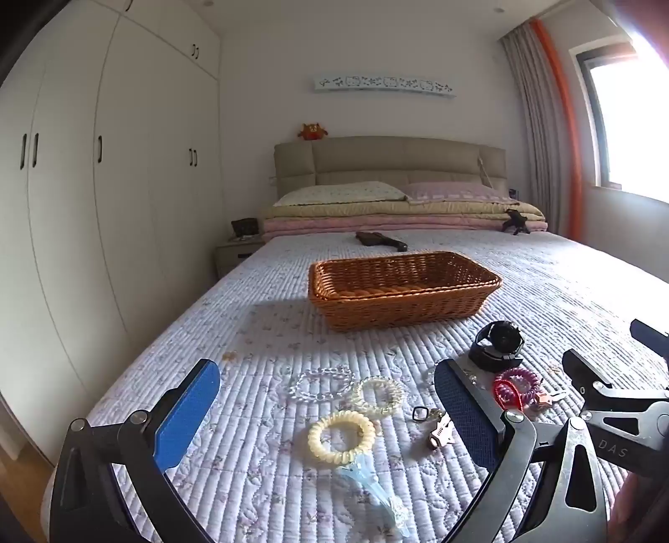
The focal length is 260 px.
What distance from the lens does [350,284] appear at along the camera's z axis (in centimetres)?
47.7

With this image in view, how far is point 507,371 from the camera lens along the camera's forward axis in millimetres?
225

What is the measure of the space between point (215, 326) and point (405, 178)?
1712 mm

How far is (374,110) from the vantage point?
5.533 ft

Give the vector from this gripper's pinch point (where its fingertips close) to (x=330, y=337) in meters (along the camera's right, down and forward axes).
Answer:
(0.002, 0.035, 0.217)

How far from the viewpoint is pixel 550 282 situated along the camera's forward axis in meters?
0.456

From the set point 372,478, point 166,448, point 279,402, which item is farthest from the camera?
point 279,402

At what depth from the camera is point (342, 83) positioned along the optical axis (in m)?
1.560

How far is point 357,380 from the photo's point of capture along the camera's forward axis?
0.858 ft

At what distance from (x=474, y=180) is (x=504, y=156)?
1.404ft

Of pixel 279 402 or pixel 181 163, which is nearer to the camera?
pixel 279 402

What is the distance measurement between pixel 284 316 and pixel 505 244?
3.117ft

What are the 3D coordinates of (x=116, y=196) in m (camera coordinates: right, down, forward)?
(-0.955, -0.401, 0.814)

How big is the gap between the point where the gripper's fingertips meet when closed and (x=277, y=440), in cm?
12.5

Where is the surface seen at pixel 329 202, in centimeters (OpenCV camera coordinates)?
(0.3, -42.8, 127.4)

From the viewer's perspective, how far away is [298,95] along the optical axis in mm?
1663

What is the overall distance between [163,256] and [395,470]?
145.4cm

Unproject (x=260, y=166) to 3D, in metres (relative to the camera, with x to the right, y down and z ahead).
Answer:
(-0.556, -0.971, 1.878)

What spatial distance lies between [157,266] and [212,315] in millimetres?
1017

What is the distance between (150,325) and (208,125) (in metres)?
1.554

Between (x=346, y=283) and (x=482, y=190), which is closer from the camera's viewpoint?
(x=346, y=283)

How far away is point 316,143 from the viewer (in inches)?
66.72

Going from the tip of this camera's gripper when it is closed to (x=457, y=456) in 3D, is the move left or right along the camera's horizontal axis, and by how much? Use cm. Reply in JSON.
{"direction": "right", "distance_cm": 10.2}

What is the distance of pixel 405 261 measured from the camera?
47.8cm

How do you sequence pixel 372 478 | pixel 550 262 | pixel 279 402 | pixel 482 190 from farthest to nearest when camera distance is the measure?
pixel 482 190
pixel 550 262
pixel 279 402
pixel 372 478

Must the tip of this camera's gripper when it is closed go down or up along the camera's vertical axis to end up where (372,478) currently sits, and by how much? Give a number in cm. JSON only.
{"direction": "down", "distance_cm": 10.1}

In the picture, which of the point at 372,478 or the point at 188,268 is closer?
the point at 372,478
